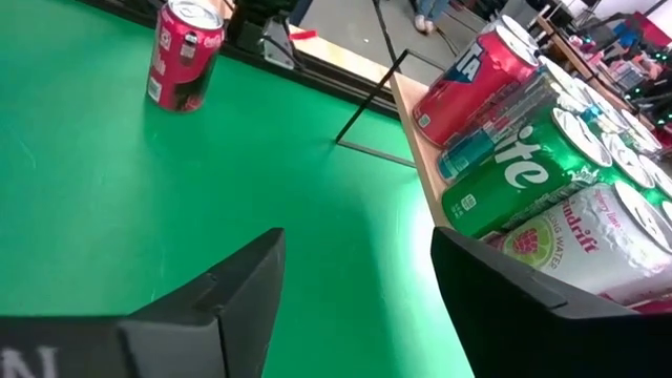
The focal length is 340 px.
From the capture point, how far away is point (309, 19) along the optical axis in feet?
8.276

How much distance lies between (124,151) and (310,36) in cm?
46.5

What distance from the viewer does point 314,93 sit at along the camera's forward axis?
1.915ft

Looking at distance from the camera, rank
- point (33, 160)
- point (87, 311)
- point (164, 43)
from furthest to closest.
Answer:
point (164, 43), point (33, 160), point (87, 311)

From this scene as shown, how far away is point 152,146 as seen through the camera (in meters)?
0.372

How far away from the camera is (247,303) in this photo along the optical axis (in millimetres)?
72

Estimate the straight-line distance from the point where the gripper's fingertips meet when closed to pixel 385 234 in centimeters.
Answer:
38.0

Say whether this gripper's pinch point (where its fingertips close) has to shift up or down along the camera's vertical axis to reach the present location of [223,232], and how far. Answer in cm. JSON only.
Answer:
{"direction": "down", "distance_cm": 3.0}

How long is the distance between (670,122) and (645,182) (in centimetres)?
376.1

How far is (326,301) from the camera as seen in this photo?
37.3cm

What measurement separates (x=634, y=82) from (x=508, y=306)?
3822 mm

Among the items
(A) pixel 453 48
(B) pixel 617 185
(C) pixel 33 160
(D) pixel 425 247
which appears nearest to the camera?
(B) pixel 617 185

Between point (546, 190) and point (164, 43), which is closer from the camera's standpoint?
point (546, 190)

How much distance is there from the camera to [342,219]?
45.5 cm

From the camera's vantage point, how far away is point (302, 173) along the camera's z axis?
1.527 ft

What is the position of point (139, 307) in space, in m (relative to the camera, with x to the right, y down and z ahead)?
(-0.163, 0.101, 0.282)

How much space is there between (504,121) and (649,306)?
174 millimetres

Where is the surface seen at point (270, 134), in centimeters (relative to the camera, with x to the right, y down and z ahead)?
(-8.9, -7.1, 47.5)

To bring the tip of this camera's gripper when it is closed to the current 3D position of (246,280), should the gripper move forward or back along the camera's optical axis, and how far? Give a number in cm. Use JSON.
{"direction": "back", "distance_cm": 3.9}

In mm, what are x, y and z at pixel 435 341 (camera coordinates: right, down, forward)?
(124, 191, 416)

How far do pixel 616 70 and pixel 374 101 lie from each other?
3407 mm

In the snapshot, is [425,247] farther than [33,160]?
Yes

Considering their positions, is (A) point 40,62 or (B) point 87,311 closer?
(B) point 87,311

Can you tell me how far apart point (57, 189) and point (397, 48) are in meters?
3.095

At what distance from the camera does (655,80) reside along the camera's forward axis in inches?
110.34

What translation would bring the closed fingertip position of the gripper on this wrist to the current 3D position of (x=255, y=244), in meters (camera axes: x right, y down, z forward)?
(-0.032, -0.003, -0.018)

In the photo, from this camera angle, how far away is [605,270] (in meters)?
0.212
